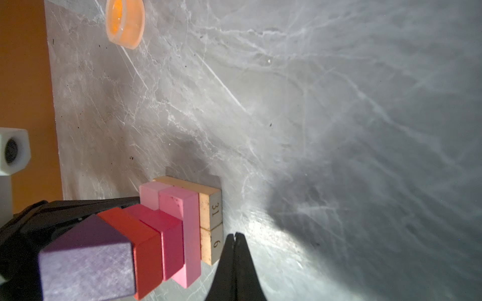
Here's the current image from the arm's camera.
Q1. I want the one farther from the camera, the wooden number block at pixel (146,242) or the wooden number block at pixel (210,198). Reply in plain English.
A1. It would be the wooden number block at pixel (210,198).

